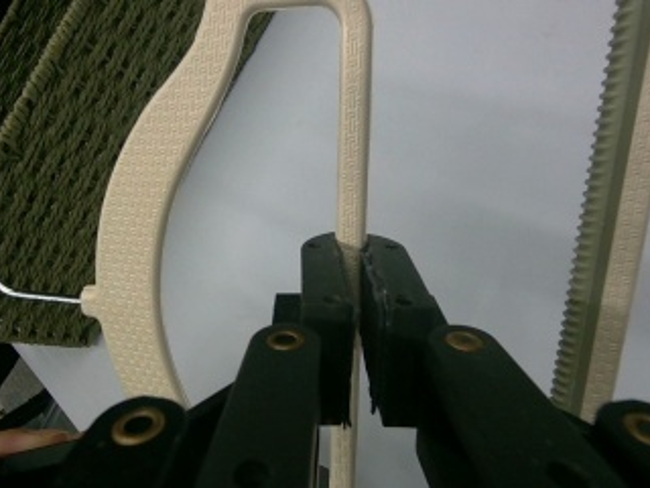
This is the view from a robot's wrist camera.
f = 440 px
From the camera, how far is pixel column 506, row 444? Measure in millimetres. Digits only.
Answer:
52
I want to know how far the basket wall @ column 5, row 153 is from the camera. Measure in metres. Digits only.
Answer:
0.235
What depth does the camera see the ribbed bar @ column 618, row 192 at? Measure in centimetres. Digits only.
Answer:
8.0
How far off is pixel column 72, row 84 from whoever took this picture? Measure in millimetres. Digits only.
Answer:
249
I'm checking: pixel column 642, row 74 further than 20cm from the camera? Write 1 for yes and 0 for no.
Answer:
0
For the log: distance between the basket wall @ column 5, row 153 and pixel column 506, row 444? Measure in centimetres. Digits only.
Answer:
27.9
